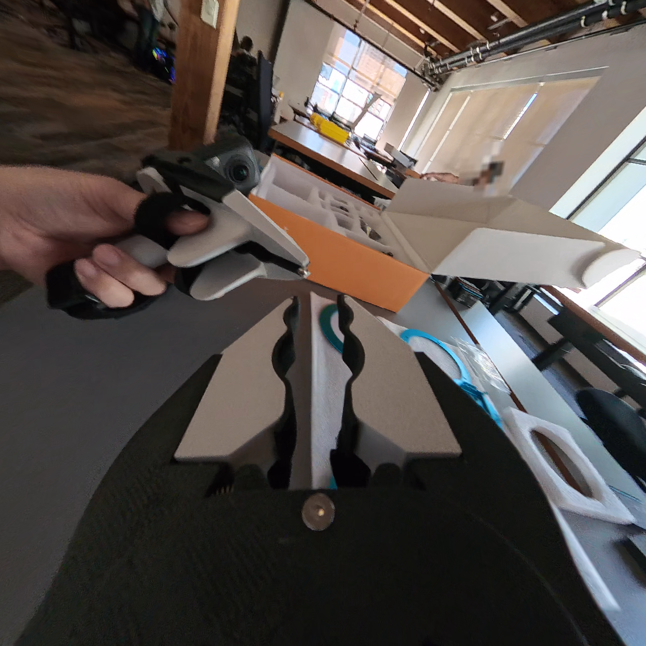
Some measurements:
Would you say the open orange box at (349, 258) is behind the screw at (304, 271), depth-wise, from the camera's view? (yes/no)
yes

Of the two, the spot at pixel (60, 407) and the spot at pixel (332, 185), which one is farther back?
the spot at pixel (332, 185)

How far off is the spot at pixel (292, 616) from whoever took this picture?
roughly 39 millimetres

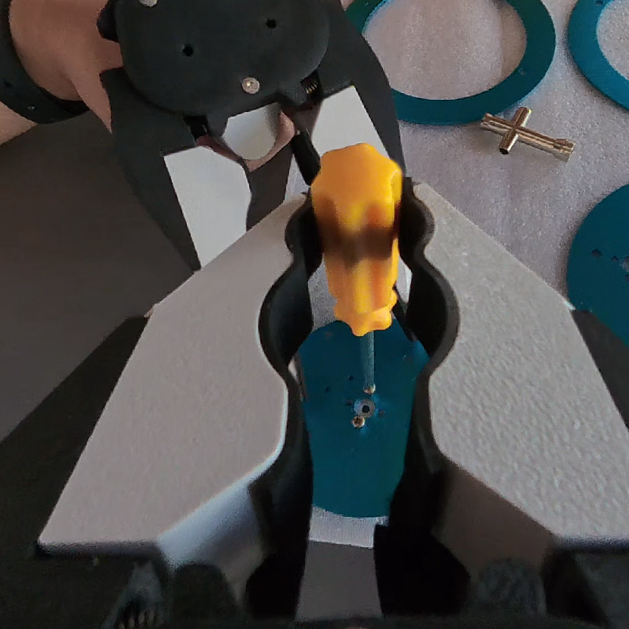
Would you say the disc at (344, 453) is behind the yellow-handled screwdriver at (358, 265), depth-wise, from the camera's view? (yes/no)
yes

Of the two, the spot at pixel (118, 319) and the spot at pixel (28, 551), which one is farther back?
the spot at pixel (118, 319)

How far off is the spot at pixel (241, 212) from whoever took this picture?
roughly 214 millimetres

